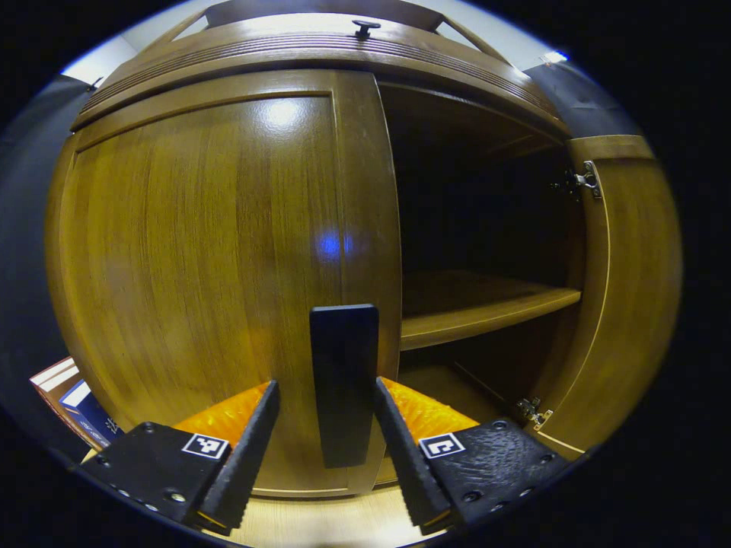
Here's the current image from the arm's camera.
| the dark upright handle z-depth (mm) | 119 |
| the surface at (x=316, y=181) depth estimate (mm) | 118 |
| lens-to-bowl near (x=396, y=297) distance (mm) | Bowl not visible |
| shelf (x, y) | (x=485, y=304) |
